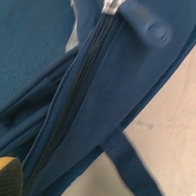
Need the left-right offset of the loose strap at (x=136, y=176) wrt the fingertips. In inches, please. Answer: The lateral offset of the loose strap at (x=136, y=176) from the gripper fingertips is 0.8 in to the right.
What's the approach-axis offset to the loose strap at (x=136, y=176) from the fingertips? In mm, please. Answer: In the gripper's forward direction, the gap from the tips to the loose strap at (x=136, y=176) measures 51 mm.
